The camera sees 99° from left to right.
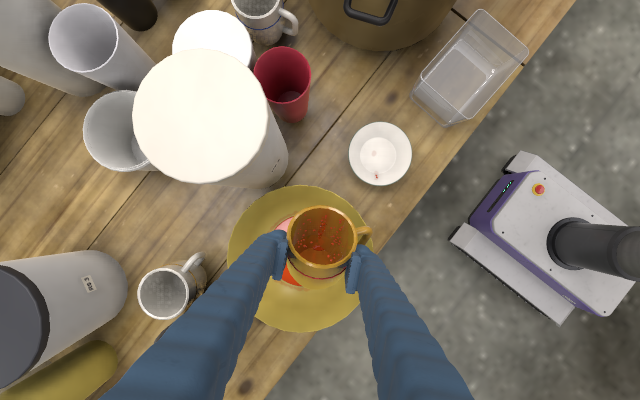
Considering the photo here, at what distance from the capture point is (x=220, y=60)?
10.01 inches

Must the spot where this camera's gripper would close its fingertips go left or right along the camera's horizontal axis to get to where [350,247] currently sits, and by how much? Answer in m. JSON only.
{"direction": "right", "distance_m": 0.037}

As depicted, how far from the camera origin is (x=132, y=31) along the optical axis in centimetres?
48.6

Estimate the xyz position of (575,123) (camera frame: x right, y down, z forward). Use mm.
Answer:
(1188, -356, 1268)

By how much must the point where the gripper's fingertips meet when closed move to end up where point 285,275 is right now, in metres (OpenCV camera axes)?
(-0.056, 0.064, 0.172)

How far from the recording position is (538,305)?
44.37 inches

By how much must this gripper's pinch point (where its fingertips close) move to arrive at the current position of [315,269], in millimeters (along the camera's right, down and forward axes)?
(-1, 3, -28)

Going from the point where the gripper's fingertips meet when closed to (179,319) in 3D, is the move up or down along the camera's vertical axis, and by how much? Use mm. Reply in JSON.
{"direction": "up", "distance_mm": 22}

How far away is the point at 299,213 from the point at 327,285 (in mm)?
90

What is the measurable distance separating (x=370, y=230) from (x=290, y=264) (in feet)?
0.326

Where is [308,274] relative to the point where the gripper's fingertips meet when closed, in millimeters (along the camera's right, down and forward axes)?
(-9, 13, -11)

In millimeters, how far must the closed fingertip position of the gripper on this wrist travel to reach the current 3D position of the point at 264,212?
180

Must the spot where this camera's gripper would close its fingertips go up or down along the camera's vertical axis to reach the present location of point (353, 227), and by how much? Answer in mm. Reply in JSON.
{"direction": "up", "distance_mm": 35}

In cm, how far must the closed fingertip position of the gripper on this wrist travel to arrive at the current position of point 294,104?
21.7

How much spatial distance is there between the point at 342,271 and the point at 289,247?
0.213 feet

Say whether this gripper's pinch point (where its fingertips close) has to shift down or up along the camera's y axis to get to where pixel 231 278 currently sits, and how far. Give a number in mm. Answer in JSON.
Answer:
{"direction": "up", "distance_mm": 22}

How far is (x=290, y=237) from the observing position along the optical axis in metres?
0.281

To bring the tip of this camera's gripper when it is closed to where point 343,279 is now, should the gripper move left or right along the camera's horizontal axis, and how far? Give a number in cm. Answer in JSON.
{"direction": "right", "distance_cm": 4.2}

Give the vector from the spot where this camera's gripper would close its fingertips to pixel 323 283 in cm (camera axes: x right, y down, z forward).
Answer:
(0.7, 2.8, 0.7)

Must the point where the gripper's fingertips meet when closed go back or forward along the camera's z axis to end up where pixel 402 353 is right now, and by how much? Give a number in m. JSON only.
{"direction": "back", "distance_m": 0.189}
